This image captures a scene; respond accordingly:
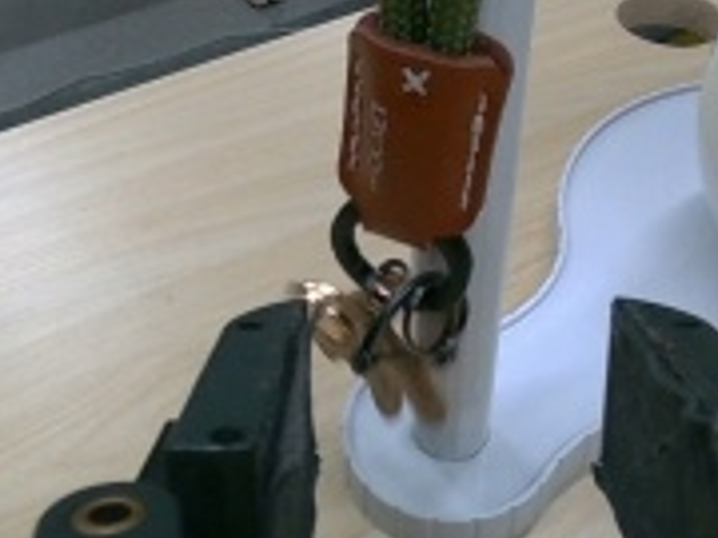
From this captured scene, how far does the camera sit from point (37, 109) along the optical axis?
4.839 feet

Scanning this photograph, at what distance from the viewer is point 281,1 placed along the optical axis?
1.682 metres

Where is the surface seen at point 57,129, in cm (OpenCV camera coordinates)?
(-11.9, -5.5, 34.7)

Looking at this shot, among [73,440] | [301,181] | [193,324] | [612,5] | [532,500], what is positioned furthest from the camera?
[612,5]

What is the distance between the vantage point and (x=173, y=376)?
0.841 ft

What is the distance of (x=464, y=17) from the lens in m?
0.124

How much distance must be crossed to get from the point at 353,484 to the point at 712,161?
12.6cm

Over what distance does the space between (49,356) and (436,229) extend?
165 mm

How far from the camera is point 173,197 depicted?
315 mm

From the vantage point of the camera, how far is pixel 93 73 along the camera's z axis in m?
1.552

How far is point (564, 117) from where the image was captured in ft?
1.123

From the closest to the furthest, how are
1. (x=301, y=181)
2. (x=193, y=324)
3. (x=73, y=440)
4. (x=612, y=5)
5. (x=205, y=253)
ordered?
(x=73, y=440)
(x=193, y=324)
(x=205, y=253)
(x=301, y=181)
(x=612, y=5)

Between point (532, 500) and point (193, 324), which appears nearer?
point (532, 500)

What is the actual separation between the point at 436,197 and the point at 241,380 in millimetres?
60

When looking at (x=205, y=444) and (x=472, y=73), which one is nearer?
(x=205, y=444)

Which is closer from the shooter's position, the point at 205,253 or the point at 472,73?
the point at 472,73

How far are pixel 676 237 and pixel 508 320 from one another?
67 mm

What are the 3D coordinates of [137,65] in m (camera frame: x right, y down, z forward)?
(-0.391, -0.360, 1.561)

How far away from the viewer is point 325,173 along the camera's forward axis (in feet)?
1.058

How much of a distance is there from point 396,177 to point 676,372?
0.061m

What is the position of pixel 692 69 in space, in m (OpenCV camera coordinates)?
(0.141, -0.084, 0.363)

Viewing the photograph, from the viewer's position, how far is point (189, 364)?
260 mm

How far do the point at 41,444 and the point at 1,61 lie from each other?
1.516 metres
